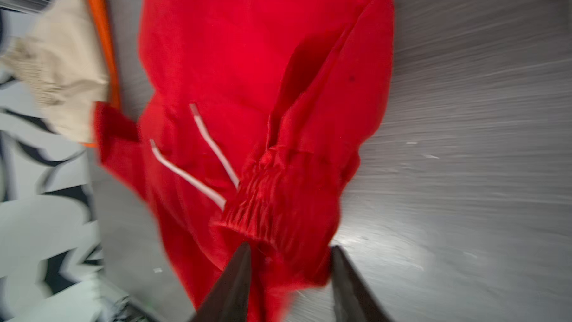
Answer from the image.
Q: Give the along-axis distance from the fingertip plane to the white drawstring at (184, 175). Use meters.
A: 0.175m.
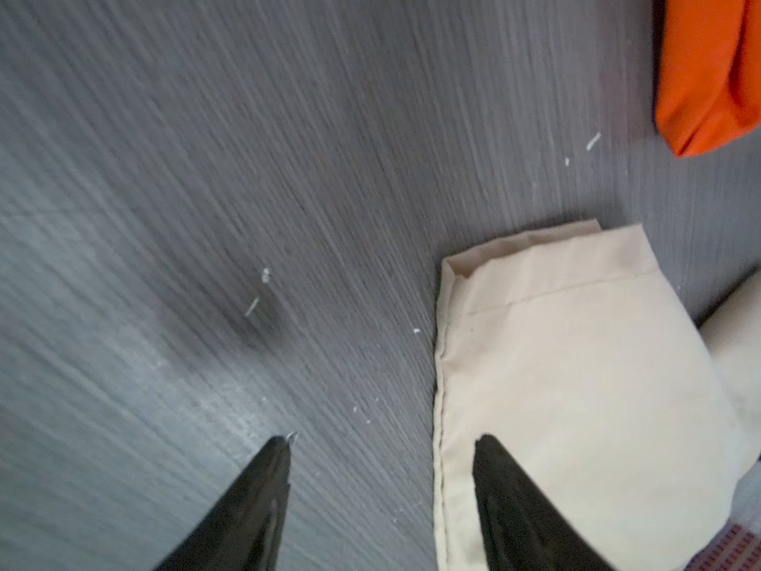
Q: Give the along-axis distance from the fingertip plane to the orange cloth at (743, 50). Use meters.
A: 0.101m.
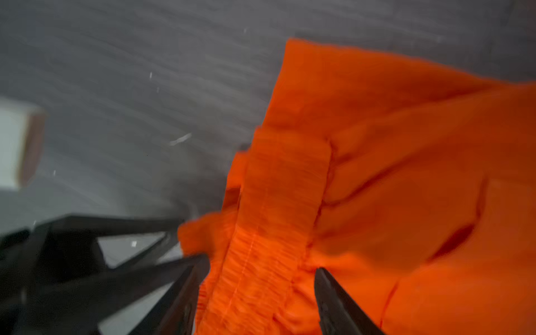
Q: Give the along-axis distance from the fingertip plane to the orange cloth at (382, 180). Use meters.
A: 0.037m.
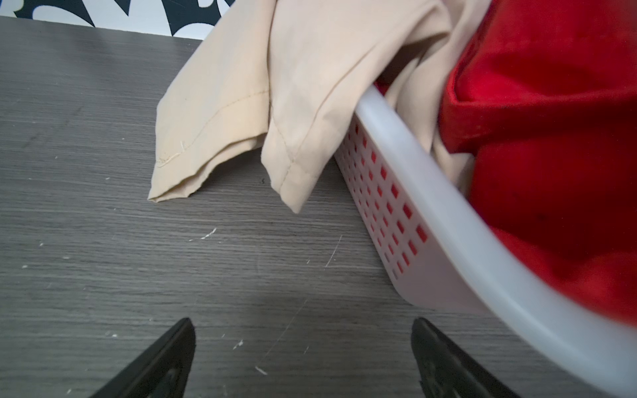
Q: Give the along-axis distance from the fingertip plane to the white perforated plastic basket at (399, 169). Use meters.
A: 0.019m.
